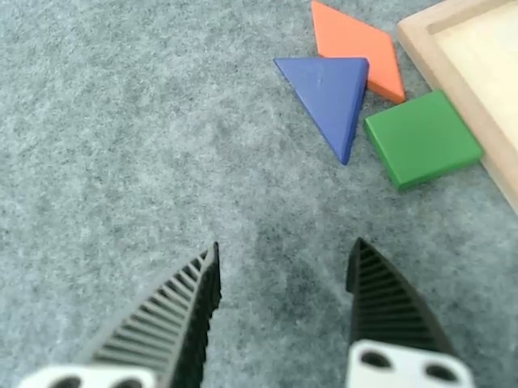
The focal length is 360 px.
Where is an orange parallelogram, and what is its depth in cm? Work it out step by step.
Position in the image: (355, 45)
Edges: (312, 17), (400, 75)
Span in pixels = √((400 - 312)² + (75 - 17)²) = 105 px
Actual span ≈ 5.5 cm
Depth = focal length · actual span / span in pixels = 360 · 5.5 / 105 = 18.9 cm
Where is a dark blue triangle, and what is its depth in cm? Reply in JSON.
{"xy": [328, 94], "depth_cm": 17.0}
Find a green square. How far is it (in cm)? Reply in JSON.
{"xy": [421, 137], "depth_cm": 15.6}
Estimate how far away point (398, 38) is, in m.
0.19
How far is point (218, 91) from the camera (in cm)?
19.6
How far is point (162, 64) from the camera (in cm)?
20.9
